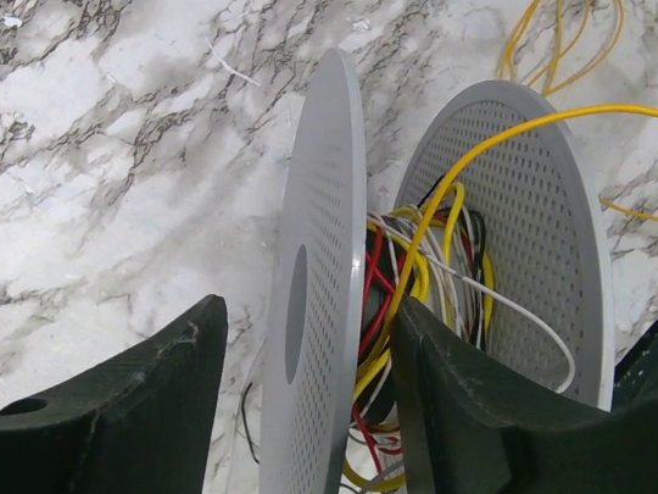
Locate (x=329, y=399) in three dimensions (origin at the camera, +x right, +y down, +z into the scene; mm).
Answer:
(0, 34, 120)

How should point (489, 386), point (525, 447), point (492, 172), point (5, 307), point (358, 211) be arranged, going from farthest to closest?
point (5, 307) > point (492, 172) > point (358, 211) > point (489, 386) > point (525, 447)

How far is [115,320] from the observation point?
0.29m

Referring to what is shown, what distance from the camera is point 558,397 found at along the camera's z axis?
7.7 cm

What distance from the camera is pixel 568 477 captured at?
0.04 meters

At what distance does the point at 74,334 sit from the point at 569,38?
0.35 metres

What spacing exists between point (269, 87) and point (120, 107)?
0.08 meters

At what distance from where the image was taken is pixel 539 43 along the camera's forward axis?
1.101 ft

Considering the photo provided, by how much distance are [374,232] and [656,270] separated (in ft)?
0.86

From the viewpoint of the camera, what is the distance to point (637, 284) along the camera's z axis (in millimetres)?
351

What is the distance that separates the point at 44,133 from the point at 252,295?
14.3cm

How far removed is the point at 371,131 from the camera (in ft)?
1.04

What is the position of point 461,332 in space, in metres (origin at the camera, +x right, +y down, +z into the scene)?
(0.043, 0.028, 0.172)

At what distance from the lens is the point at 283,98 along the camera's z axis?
30.6 centimetres

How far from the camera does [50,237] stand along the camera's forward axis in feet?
0.94

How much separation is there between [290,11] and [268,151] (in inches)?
3.30

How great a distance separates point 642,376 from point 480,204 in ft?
0.80

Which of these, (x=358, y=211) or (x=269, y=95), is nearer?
(x=358, y=211)

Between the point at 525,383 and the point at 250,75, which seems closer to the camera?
the point at 525,383

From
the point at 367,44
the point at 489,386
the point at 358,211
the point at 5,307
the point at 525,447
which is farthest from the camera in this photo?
the point at 367,44

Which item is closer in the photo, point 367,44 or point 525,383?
point 525,383

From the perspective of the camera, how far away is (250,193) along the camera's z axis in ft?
1.00

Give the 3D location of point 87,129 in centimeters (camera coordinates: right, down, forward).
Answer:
(-13.2, -6.4, 28.9)
